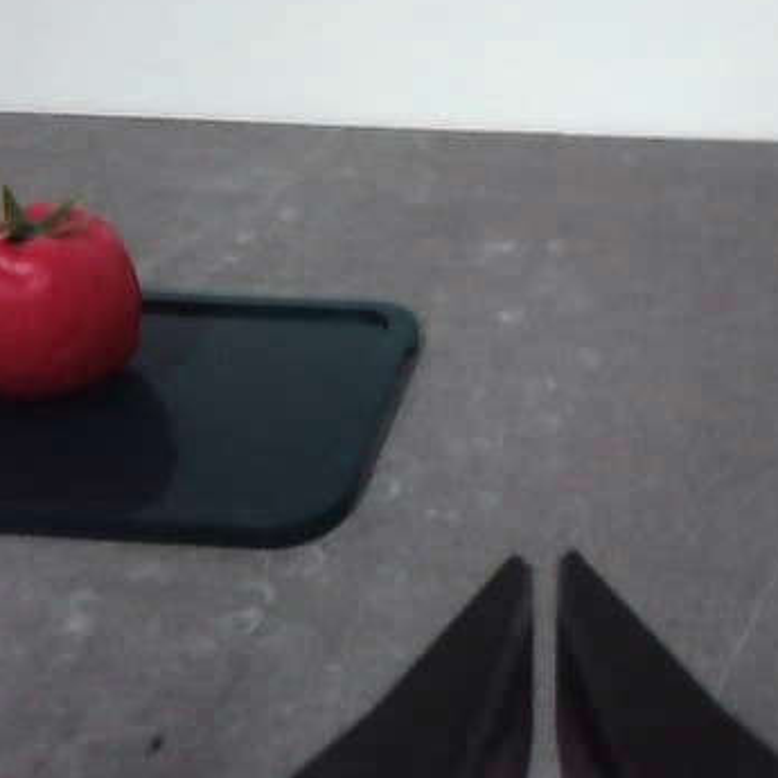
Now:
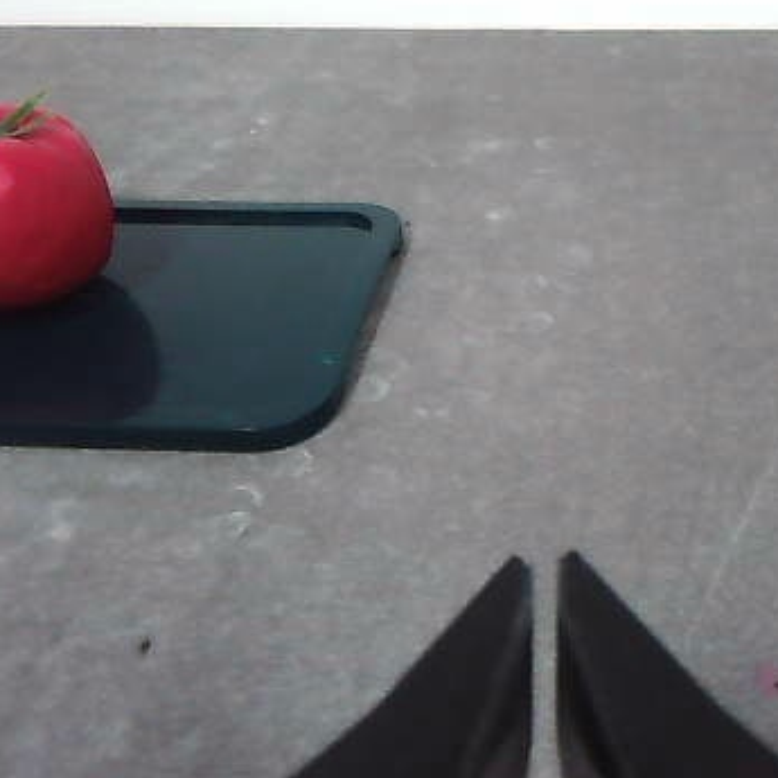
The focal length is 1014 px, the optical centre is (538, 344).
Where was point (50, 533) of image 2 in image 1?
[68, 625]
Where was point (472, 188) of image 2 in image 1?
[486, 289]
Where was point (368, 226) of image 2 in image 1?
[385, 324]
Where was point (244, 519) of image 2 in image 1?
[256, 617]
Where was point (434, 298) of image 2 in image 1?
[446, 398]
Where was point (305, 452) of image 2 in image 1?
[318, 551]
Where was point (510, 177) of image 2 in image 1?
[523, 279]
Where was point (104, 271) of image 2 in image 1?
[130, 364]
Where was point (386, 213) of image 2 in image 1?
[402, 311]
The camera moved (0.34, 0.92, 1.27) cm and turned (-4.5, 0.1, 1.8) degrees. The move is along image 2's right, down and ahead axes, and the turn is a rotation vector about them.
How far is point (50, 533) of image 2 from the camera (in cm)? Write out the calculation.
Same point in image 1: (68, 625)
Lens distortion: small
Corrected for the turn = (68, 625) rotated by (4.5, -0.1, -1.8) degrees = (82, 555)
Shift in x = 82 − 50 = 32 px
Pixels from centre = 82 − 538 = -456 px
Depth = (focal length × move right − pixels from centre × move ahead) / shift = (1014 × 0.34 − (-456) × 1.27) / 32 = (344.76 − (-579.12)) / 32 = 923.88 / 32 = 28.9 cm
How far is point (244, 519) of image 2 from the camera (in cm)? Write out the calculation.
Same point in image 1: (256, 617)
Lens distortion: small
Corrected for the turn = (256, 617) rotated by (4.5, -0.1, -1.8) degrees = (267, 542)
Shift in x = 267 − 244 = 23 px
Pixels from centre = 267 − 538 = -271 px
Depth = (focal length × move right − pixels from centre × move ahead) / shift = (1014 × 0.34 − (-271) × 1.27) / 23 = (344.76 − (-344.17)) / 23 = 688.93 / 23 = 30.0 cm
